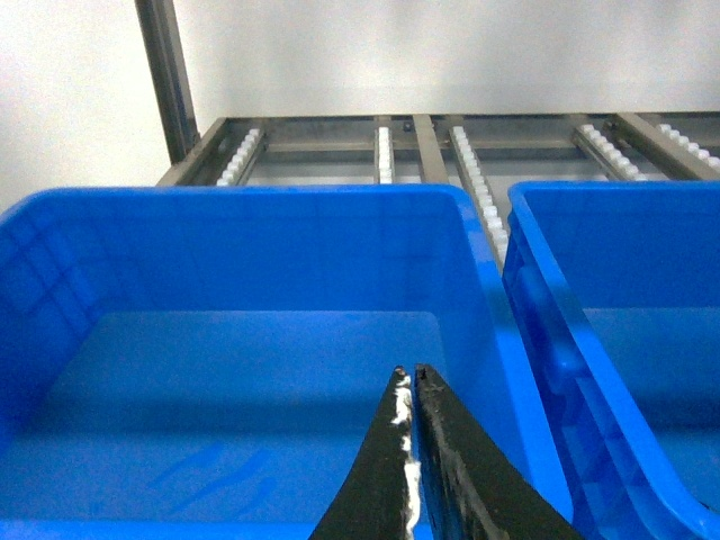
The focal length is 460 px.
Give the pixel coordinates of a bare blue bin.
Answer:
(226, 203)

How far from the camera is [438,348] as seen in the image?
1.561 ft

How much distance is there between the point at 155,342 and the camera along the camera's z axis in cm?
49.0

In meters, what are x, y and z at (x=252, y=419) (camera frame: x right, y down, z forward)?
(-0.111, 0.127, 0.422)

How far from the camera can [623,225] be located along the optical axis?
0.452m

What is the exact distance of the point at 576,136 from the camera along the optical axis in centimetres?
100.3

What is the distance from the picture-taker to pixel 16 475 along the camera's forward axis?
38.2 cm

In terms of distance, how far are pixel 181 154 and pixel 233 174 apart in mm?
111

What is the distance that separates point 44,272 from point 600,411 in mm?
490

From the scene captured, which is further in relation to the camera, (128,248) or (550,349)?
(128,248)

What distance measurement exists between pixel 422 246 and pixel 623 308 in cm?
25.3

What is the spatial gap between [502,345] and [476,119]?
2.776ft

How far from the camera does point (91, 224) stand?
45.3 cm

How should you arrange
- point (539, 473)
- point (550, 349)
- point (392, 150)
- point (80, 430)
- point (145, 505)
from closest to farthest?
point (539, 473) < point (550, 349) < point (145, 505) < point (80, 430) < point (392, 150)

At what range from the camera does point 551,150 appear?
1.014 metres

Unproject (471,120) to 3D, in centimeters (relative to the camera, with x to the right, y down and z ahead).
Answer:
(22.1, -36.1, 100.5)

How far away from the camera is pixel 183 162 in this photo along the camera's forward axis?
2.743 feet
